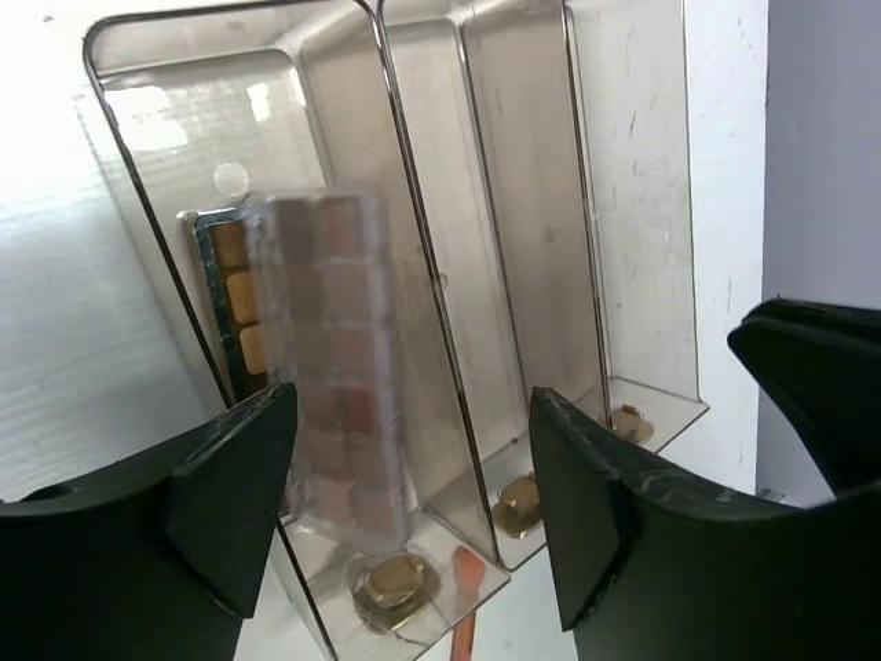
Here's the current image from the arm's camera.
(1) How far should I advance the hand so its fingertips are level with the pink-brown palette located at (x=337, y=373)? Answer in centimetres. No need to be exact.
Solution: 3
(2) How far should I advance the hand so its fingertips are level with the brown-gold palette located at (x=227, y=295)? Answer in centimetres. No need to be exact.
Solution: 5
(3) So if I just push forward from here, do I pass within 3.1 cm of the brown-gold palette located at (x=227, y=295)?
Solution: No
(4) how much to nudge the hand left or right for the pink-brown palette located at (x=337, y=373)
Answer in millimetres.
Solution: left by 28
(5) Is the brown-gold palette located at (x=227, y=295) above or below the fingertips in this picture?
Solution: Above
